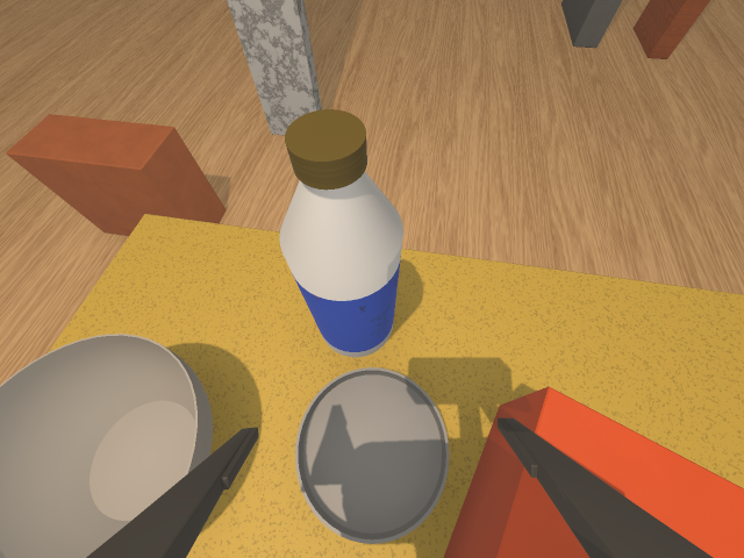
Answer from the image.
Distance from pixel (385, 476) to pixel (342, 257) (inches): 7
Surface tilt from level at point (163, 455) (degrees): 0
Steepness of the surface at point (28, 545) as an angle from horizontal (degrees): 59
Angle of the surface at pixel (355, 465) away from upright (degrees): 90
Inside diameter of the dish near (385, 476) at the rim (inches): 4
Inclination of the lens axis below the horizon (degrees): 61
